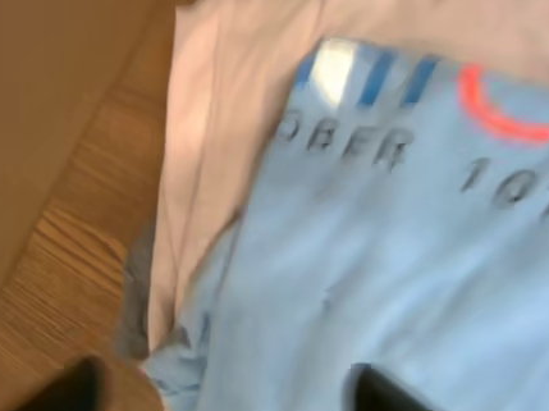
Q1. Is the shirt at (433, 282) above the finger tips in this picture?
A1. Yes.

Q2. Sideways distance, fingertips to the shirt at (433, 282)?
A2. Around 0.094 metres to the right.

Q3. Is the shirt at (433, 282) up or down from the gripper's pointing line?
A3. Shift down.

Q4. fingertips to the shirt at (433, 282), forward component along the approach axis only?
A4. Approximately 0.089 metres.

